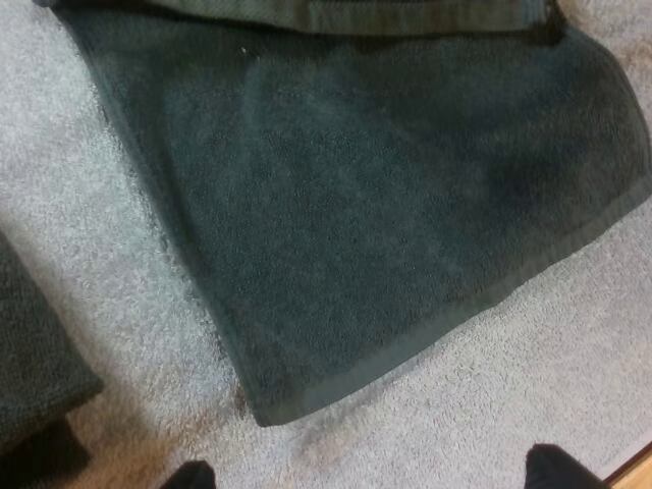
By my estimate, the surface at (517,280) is 0.345 m from the camera.
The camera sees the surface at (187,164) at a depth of 0.311 m.
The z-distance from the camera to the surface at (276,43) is 0.330 m.
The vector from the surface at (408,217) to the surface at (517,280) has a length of 0.071 m.
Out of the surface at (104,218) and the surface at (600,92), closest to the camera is the surface at (104,218).
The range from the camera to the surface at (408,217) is 0.335 m.
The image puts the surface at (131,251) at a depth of 0.303 m.
